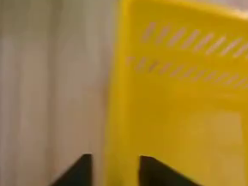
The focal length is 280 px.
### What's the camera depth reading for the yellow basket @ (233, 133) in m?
0.176 metres

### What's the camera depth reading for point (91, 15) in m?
0.174 metres

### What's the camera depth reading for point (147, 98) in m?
0.162 metres

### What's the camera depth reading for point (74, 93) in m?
0.154 metres

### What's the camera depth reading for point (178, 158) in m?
0.158 metres

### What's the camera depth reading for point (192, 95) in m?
0.173 metres

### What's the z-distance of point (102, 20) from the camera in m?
0.176 metres

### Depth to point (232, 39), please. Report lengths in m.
0.137 metres

